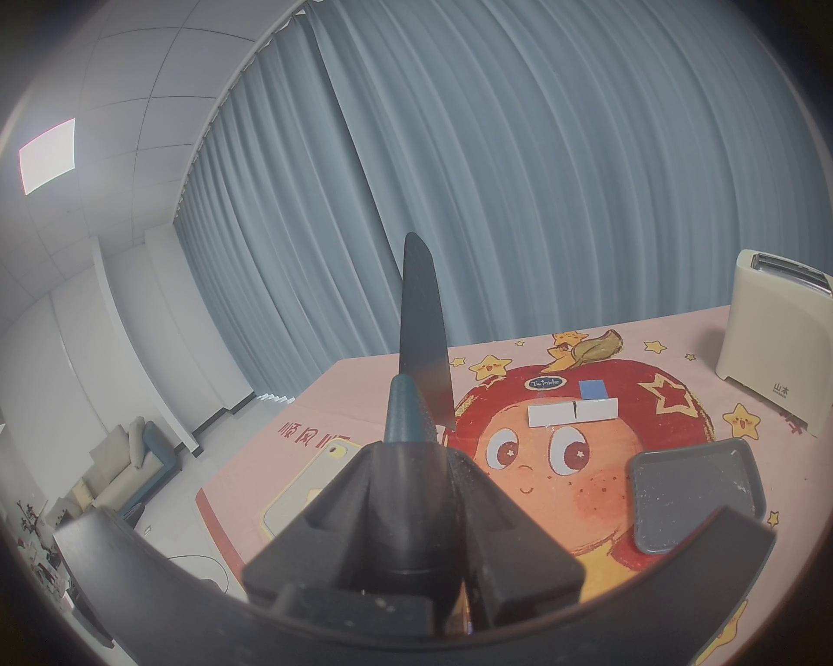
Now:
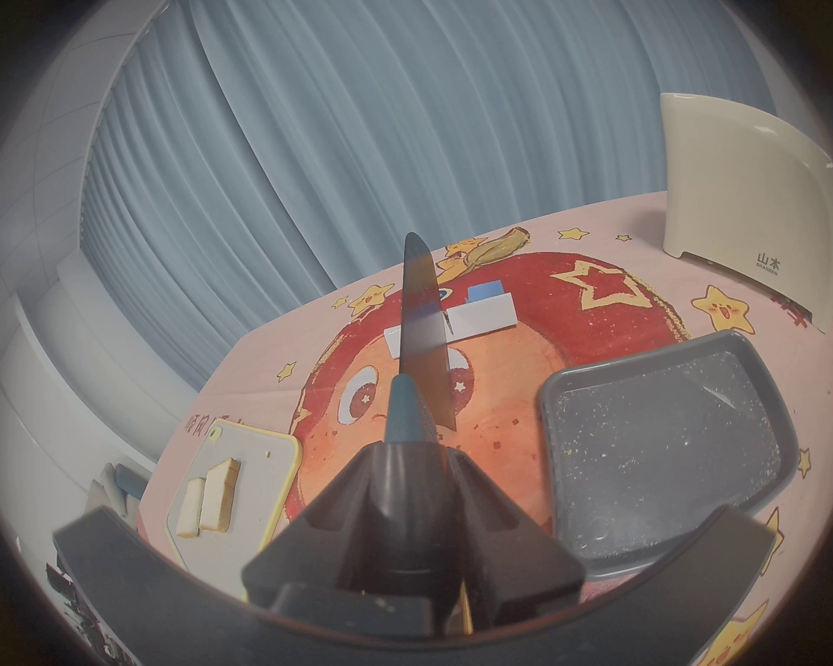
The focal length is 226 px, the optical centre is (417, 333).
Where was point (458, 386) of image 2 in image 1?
[579, 454]
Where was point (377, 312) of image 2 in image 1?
[502, 383]
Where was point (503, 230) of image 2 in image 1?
[600, 330]
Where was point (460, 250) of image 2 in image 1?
[566, 342]
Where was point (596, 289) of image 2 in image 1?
[666, 400]
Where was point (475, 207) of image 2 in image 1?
[562, 286]
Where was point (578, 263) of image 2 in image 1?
[657, 376]
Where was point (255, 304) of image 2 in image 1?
[337, 326]
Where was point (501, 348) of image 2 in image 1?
[605, 433]
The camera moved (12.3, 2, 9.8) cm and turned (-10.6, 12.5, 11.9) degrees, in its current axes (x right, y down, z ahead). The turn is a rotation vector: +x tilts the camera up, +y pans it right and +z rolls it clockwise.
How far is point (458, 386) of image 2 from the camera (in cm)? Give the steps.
Same point in image 1: (579, 454)
Lens distortion: too large to triangulate
Estimated depth: about 16.0 cm
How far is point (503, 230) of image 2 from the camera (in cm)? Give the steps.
Same point in image 1: (600, 330)
Lens distortion: too large to triangulate
Estimated depth: about 33.8 cm
